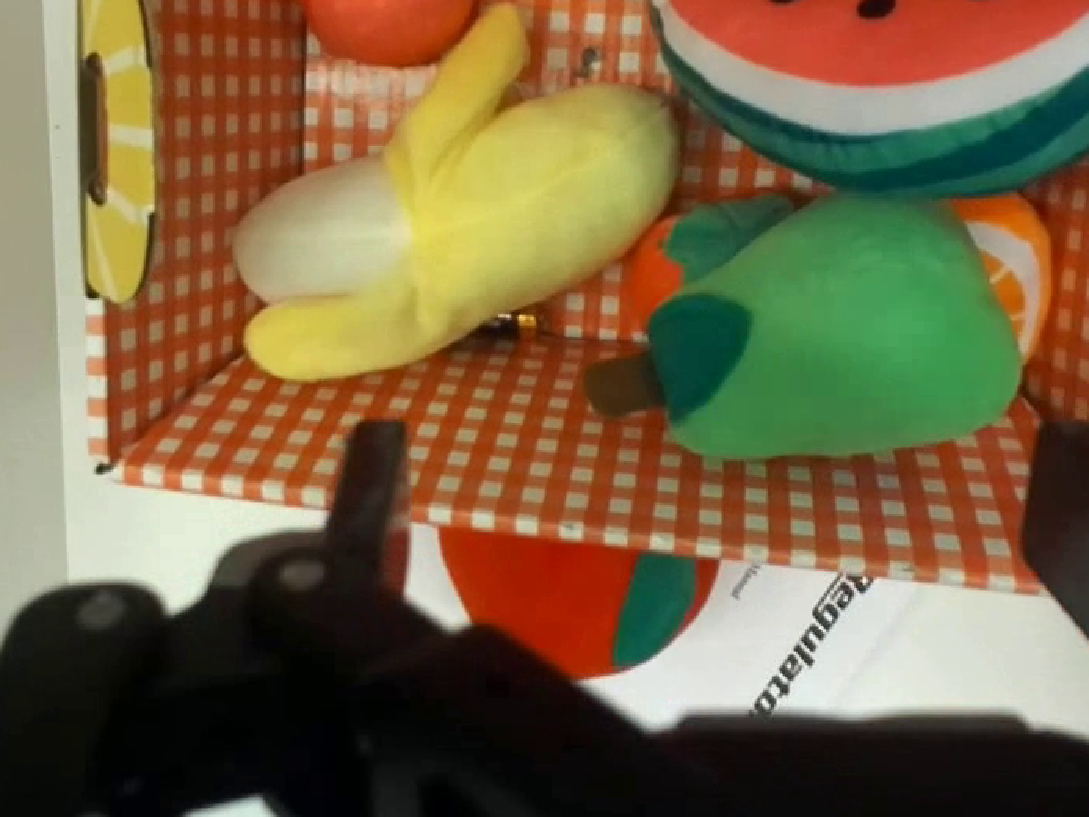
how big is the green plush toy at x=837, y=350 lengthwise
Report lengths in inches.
3.7 in
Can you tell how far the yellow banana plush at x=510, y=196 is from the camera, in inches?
11.8 in
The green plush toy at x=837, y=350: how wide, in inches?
2.1 in
